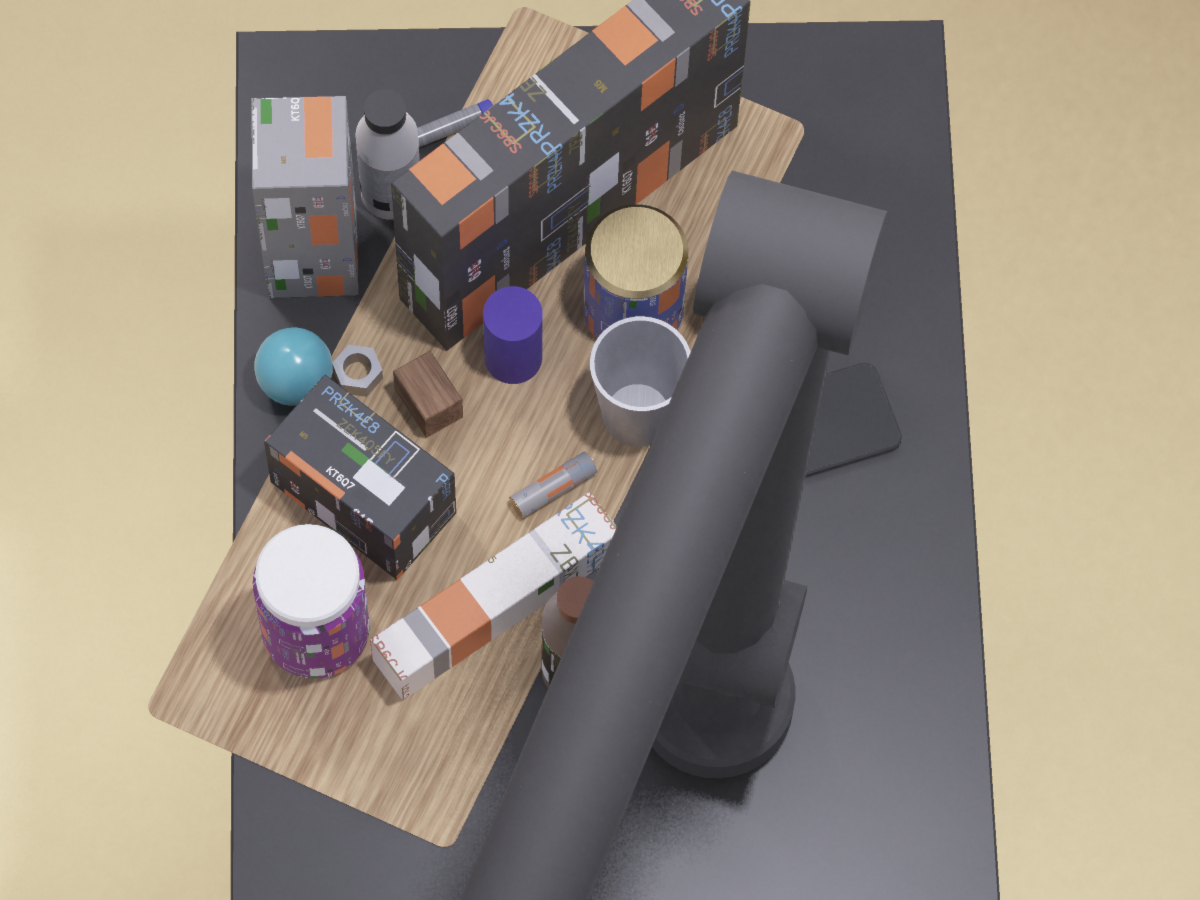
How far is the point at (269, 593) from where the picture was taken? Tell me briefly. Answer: I'd say 2.80 meters.
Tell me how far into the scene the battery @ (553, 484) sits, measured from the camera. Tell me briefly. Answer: Looks like 2.94 meters.
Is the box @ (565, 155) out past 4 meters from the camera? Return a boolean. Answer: False
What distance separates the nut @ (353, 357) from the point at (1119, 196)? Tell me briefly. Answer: I get 1.17 meters.
